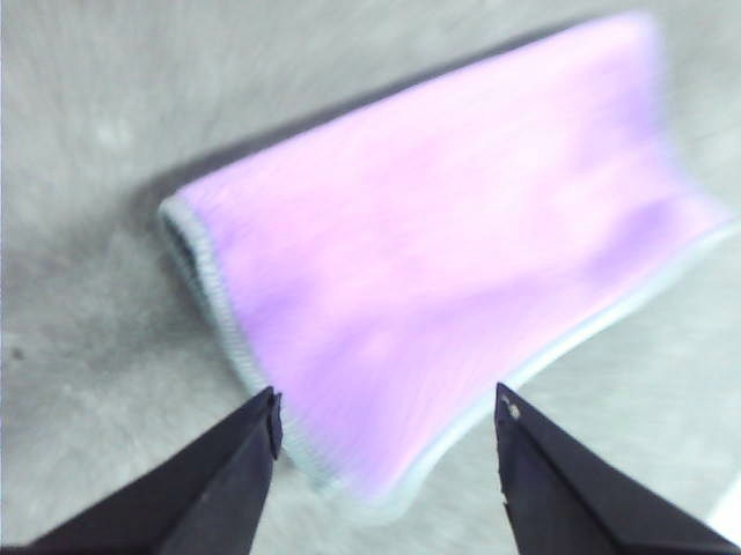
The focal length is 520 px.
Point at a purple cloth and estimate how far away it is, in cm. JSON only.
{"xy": [400, 259], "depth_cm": 20.1}
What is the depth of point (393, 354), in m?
0.20
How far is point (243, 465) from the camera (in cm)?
9.7
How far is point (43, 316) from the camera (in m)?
0.16
